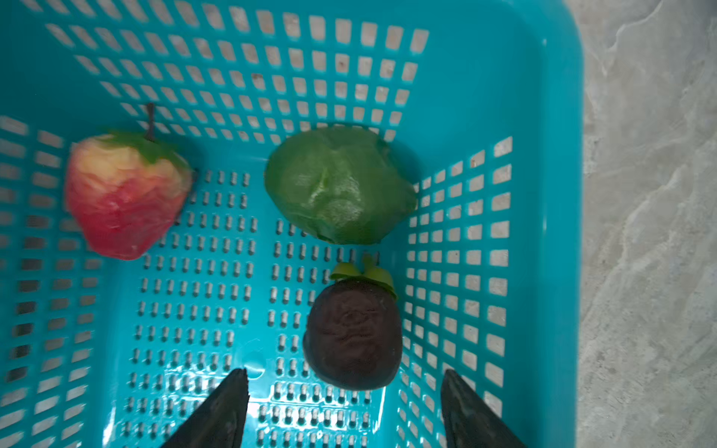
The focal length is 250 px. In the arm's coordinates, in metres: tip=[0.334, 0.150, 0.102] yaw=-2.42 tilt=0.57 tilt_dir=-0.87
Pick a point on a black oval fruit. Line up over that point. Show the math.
Black oval fruit: pixel (353, 333)
Where the gripper would land: (343, 352)
Offset right in the picture ≈ 0.005 m
Offset up in the picture ≈ 0.009 m
Picture right, in the arm's axes = (cos(yaw), sin(yaw)) = (cos(-2.42), sin(-2.42)) = (-0.751, -0.661)
Picture up, in the arm's axes = (-sin(yaw), cos(yaw)) = (0.661, -0.751)
Move = offset right * picture right + offset up * picture up = 0.005 * (-0.751, -0.661) + 0.009 * (0.661, -0.751) = (0.002, -0.010) m
New position = tip + move = (0.334, 0.150) + (0.002, -0.010) = (0.336, 0.140) m
Distance to move = sqrt(0.002^2 + (-0.010)^2) = 0.010 m
Lined up before the move (within 0.02 m)? 0.010 < 0.02, so yes
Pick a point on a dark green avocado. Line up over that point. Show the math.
Dark green avocado: pixel (339, 186)
Where the gripper would land: (343, 352)
Offset right in the picture ≈ -0.003 m
Offset up in the picture ≈ 0.077 m
Picture right, in the arm's axes = (cos(yaw), sin(yaw)) = (cos(-2.42), sin(-2.42)) = (-0.751, -0.661)
Picture up, in the arm's axes = (-sin(yaw), cos(yaw)) = (0.661, -0.751)
Move = offset right * picture right + offset up * picture up = -0.003 * (-0.751, -0.661) + 0.077 * (0.661, -0.751) = (0.053, -0.056) m
New position = tip + move = (0.334, 0.150) + (0.053, -0.056) = (0.387, 0.094) m
Distance to move = sqrt(0.053^2 + (-0.056)^2) = 0.077 m
Lined up before the move (within 0.02 m)? 0.077 >= 0.02, so no
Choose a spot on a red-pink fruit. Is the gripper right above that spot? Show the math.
Red-pink fruit: pixel (124, 194)
Where the gripper would land: (343, 352)
Offset right in the picture ≈ -0.117 m
Offset up in the picture ≈ 0.076 m
Picture right, in the arm's axes = (cos(yaw), sin(yaw)) = (cos(-2.42), sin(-2.42)) = (-0.751, -0.661)
Picture up, in the arm's axes = (-sin(yaw), cos(yaw)) = (0.661, -0.751)
Move = offset right * picture right + offset up * picture up = -0.117 * (-0.751, -0.661) + 0.076 * (0.661, -0.751) = (0.138, 0.020) m
New position = tip + move = (0.334, 0.150) + (0.138, 0.020) = (0.472, 0.170) m
Distance to move = sqrt(0.138^2 + 0.020^2) = 0.139 m
Lined up (within 0.02 m)? 0.139 >= 0.02, so no
